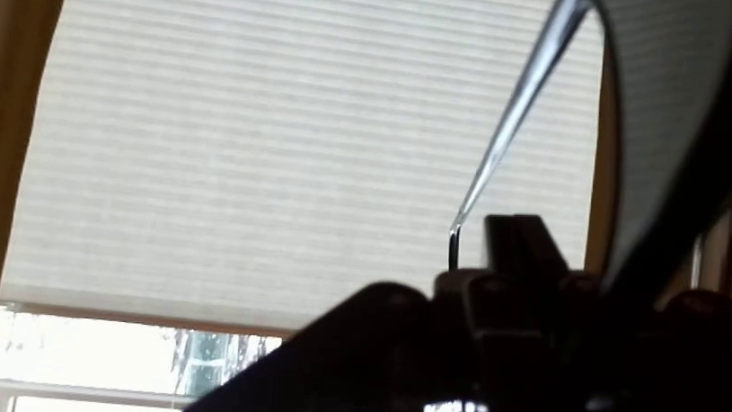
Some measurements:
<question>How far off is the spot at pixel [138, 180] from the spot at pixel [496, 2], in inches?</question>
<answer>About 26.6 in</answer>
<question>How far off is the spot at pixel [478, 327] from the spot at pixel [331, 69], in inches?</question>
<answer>About 40.4 in</answer>
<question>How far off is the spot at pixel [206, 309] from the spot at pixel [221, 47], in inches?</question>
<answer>About 16.9 in</answer>
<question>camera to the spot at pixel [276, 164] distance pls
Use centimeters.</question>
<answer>About 109.5 cm</answer>
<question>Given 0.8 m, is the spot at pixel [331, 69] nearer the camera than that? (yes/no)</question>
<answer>No</answer>
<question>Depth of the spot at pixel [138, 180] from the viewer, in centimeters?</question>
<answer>About 105.6 cm</answer>
